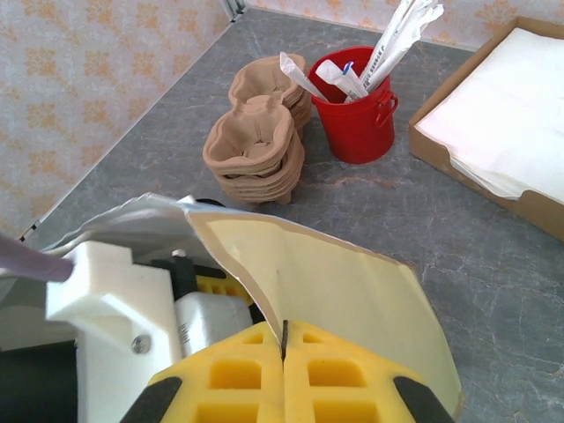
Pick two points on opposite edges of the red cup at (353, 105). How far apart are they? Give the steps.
Physical size ≈ 8.7 cm
Opposite edges: (320, 119), (391, 91)
Size in the image = √((391 - 320)² + (119 - 91)²) = 76 px
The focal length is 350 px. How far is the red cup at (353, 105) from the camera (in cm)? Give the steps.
Depth = focal length · physical size / size in the image = 350 · 8.7 / 76 = 40.1 cm
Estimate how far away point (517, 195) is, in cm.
34.2
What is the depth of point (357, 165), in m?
0.471
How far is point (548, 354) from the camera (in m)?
0.308
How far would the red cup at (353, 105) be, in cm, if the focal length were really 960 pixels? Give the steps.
Depth = focal length · physical size / size in the image = 960 · 8.7 / 76 = 109.9 cm
